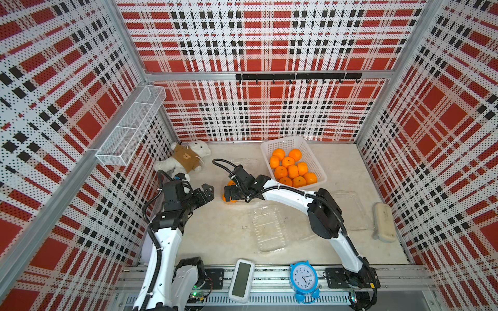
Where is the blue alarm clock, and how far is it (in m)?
(304, 276), 0.726 m
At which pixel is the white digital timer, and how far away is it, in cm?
(243, 273), 72.3 cm
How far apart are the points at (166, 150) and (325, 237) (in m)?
1.008
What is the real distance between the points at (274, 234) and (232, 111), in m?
0.706
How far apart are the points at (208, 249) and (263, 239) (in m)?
0.242
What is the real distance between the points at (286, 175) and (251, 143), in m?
0.394
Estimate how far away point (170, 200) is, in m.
0.577
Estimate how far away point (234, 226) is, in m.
0.883
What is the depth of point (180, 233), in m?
0.531
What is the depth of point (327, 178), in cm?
93.9
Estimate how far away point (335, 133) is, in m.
1.229
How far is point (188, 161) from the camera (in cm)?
104.8
